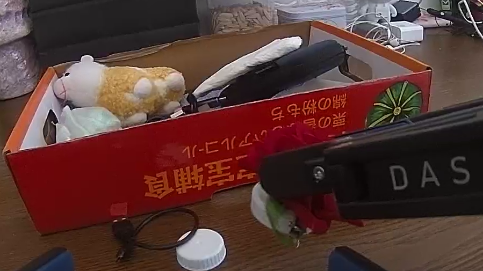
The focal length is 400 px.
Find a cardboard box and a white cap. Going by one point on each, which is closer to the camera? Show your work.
Cardboard box: at (151, 167), depth ≈ 26.5 cm
White cap: at (204, 249), depth ≈ 23.3 cm
Depths: 23.3 < 26.5
Closer to the camera: white cap
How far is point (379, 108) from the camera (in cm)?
28.1
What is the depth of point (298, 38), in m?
0.344
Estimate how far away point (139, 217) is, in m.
0.284
